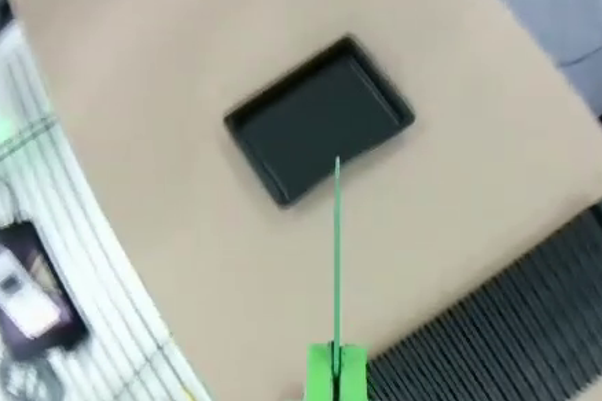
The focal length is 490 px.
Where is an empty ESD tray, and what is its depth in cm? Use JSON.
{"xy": [318, 120], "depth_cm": 59.2}
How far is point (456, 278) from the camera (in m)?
0.563
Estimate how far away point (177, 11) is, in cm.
62.7
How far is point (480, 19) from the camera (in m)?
0.583
